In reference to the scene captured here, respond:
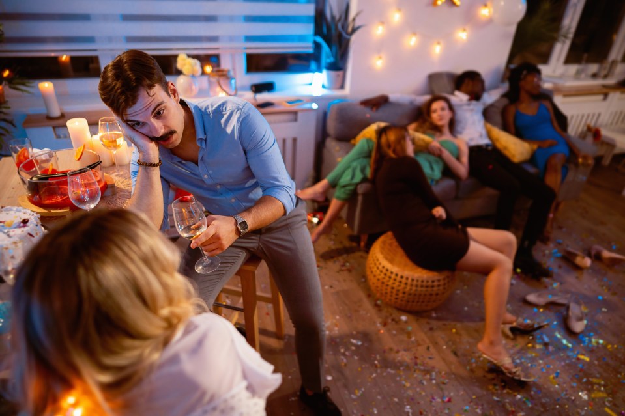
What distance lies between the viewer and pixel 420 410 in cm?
161

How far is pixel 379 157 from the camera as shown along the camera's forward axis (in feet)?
7.11

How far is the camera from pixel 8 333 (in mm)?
823

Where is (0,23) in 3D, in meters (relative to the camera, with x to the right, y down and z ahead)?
(-1.82, -1.08, 2.16)

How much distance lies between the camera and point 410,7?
294 centimetres

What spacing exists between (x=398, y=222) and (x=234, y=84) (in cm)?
160

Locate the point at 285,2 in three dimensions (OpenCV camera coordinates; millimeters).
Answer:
(-204, -1531, 2756)

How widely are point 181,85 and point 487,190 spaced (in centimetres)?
234

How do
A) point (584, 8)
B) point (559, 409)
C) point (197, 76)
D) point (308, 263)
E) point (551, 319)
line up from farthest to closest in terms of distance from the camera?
point (584, 8) > point (197, 76) > point (551, 319) > point (559, 409) > point (308, 263)

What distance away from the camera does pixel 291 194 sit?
143 cm

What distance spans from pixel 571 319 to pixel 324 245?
152 cm

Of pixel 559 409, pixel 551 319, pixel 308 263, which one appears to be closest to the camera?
pixel 308 263

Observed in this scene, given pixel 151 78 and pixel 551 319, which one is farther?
pixel 551 319

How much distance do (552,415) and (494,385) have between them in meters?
0.24

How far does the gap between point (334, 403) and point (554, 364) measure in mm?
1157

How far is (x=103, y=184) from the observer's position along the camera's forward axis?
134 cm

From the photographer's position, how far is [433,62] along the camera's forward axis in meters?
3.25

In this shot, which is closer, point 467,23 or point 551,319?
point 551,319

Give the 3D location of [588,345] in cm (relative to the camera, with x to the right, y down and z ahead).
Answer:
(147, 73, 197)

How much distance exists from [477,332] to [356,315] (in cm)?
66

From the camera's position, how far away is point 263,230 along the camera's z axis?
1.42 meters

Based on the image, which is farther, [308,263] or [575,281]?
[575,281]

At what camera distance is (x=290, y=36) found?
2.90 meters
